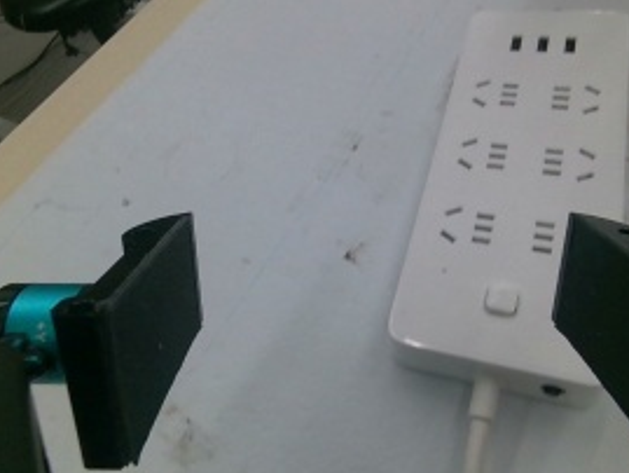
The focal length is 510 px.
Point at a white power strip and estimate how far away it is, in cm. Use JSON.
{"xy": [529, 151], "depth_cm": 24.3}
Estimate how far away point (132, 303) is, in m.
0.077
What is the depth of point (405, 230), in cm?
26.8
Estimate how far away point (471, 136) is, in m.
0.255
